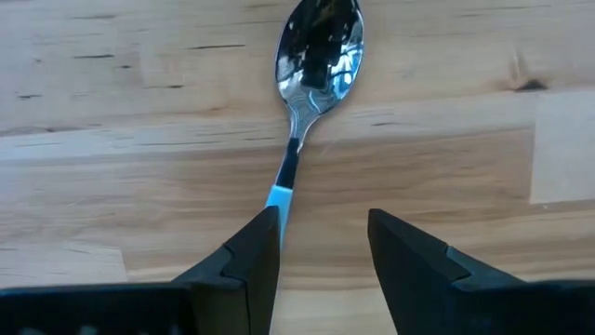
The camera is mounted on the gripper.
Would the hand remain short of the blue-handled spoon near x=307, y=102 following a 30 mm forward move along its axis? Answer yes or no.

no

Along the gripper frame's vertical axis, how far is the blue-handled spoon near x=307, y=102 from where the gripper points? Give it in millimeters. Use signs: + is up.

40

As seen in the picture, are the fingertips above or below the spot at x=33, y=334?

above

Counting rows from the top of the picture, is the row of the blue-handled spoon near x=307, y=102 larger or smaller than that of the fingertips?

smaller

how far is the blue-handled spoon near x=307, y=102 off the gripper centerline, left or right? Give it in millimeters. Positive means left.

9

